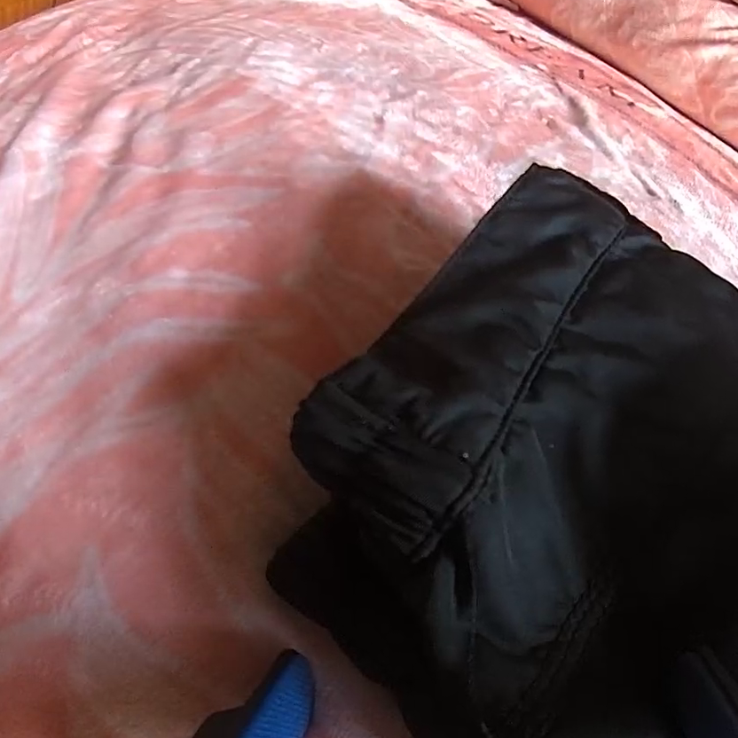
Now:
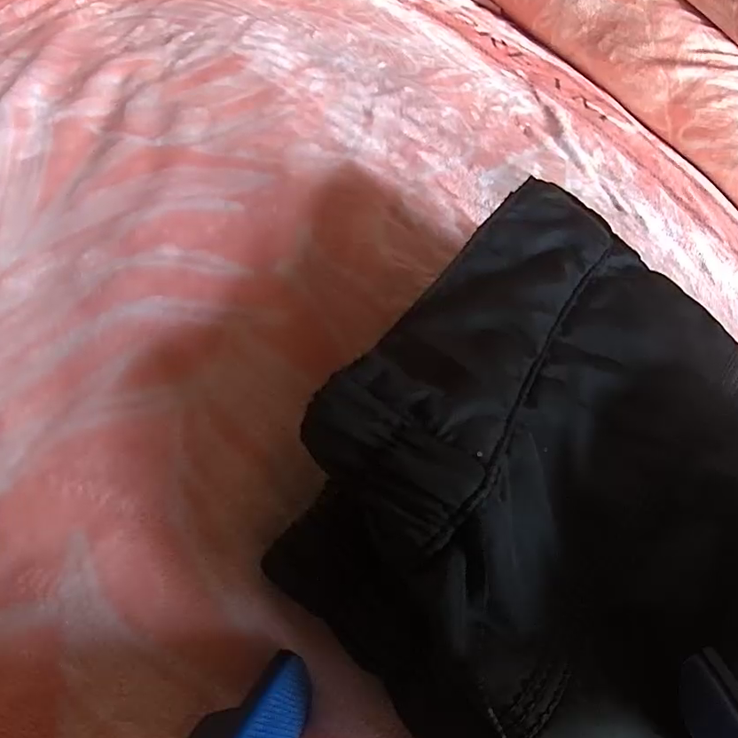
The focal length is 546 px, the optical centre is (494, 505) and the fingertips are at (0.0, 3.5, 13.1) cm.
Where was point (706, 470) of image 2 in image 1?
[733, 459]
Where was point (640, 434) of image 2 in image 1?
[660, 423]
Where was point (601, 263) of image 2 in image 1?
[615, 246]
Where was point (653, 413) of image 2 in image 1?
[674, 401]
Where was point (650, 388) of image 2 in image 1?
[672, 374]
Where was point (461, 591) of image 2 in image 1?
[450, 599]
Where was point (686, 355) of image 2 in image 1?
[713, 337]
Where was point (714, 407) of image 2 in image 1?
out of view
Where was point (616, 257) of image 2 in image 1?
[632, 238]
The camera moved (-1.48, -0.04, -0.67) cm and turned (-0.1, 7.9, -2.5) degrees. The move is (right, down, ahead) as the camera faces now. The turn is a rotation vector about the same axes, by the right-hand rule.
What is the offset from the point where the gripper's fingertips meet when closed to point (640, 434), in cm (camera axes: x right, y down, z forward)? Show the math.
In image 1: (660, 423)
Lens distortion: small
With the camera's turn undone = (660, 423) rotated by (0.1, -7.9, 2.5) degrees = (584, 430)
Parallax in x = 584 - 640 = -56 px
Pixels from centre = 584 - 494 = 90 px
Depth = (focal length · move right - pixels from centre · move ahead) / parallax = (546 · (-1.48) - 90 · (-0.67)) / (-56) = (-808.08 - (-60.3)) / (-56) = -747.78 / (-56) = 13.4 cm
Right of the camera = (x - centre x) · depth / focal length = (640 - 494) · 13.4 / 546 = 3.6 cm
Down from the camera = (y - centre y) · depth / focal length = (434 - 505) · 13.4 / 546 = -1.7 cm
From the fingertips = (right, down, depth) - fingertips = (3.6, -1.7, 13.4) - (0.0, 3.5, 13.1) = (3.6, -5.2, 0.3) cm
If I closed now, would that point be between the fingertips? no
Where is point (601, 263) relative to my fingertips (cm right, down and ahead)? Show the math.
In image 1: (615, 246)
Lens distortion: significant, but it mostly cancels in the depth
With the camera's turn undone = (615, 246) rotated by (0.1, -7.9, 2.5) degrees = (549, 254)
Parallax in x = 549 - 601 = -52 px
Pixels from centre = 549 - 494 = 55 px
Depth = (focal length · move right - pixels from centre · move ahead) / parallax = (546 · (-1.48) - 55 · (-0.67)) / (-52) = (-808.08 - (-36.85)) / (-52) = -771.23 / (-52) = 14.8 cm
Right of the camera ≈ 3.2 cm
Down from the camera ≈ -7.2 cm
From the fingertips = (right, down, depth) - fingertips = (3.2, -7.2, 14.8) - (0.0, 3.5, 13.1) = (3.2, -10.7, 1.7) cm
If I closed now, would that point be between the fingertips? no
